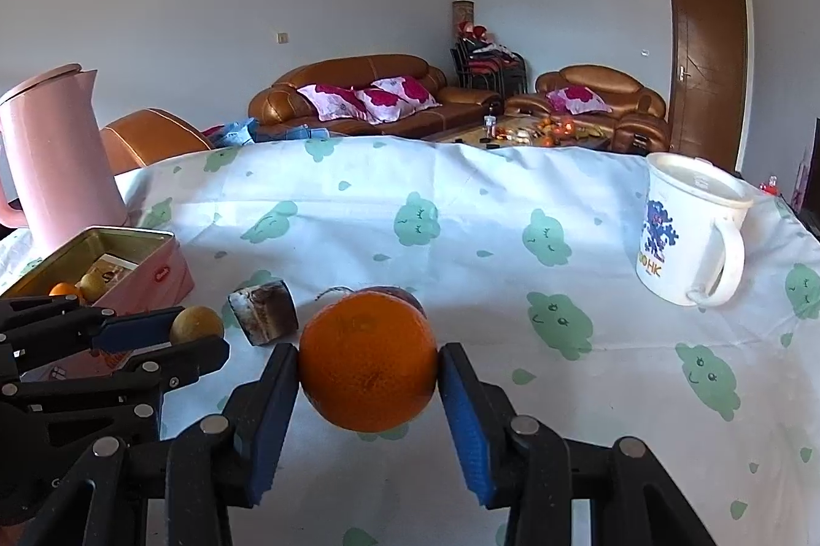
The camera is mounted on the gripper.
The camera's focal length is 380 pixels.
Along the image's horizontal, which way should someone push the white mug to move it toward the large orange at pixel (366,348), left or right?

left

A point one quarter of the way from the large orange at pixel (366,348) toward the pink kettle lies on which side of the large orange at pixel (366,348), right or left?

left

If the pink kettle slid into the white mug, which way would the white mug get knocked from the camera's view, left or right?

right

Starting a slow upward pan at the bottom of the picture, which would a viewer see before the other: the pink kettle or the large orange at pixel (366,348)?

the large orange

